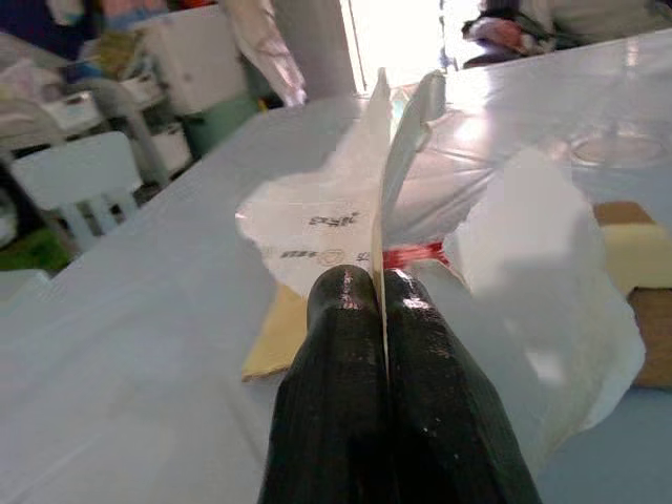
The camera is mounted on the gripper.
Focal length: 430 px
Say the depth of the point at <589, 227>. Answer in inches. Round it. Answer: I'd say 4 in.
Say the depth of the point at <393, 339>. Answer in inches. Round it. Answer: I'd say 3 in.
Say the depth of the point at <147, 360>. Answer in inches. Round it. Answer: I'd say 8 in.
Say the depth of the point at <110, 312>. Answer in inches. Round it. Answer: I'd say 10 in.
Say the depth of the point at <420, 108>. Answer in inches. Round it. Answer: I'd say 5 in.
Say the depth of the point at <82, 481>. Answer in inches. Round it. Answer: I'd say 6 in.
